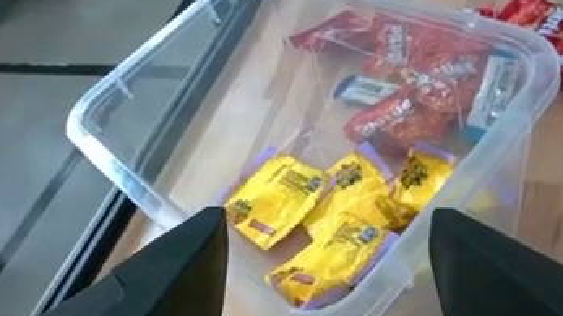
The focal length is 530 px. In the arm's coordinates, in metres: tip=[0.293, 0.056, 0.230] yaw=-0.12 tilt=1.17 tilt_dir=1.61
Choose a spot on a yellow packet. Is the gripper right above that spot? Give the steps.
Yellow packet: pixel (275, 196)
Where the gripper would land: below the image
Gap right in the image: about -0.093 m
Gap up in the image: about 0.190 m
Image right, in the arm's axes = (cos(yaw), sin(yaw)) = (cos(-0.12), sin(-0.12)) = (0.993, -0.120)
Image up, in the arm's axes = (-sin(yaw), cos(yaw)) = (0.120, 0.993)
Move = gap right * image right + gap up * image up = -0.093 * (0.993, -0.120) + 0.190 * (0.120, 0.993) = (-0.070, 0.200) m
Target = tip + move = (0.293, 0.056) + (-0.070, 0.200) = (0.223, 0.256) m
Length of the move = sqrt((-0.070)^2 + 0.200^2) = 0.212 m
Lined up (within 0.02 m)? 0.212 >= 0.02, so no
